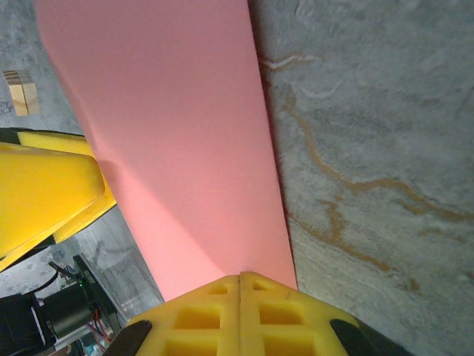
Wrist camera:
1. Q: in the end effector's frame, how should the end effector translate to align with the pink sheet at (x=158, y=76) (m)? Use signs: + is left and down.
+0.025, -0.063
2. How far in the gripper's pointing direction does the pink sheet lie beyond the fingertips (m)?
0.022
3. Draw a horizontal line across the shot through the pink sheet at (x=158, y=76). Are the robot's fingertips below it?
yes
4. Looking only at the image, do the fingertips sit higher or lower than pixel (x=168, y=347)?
higher
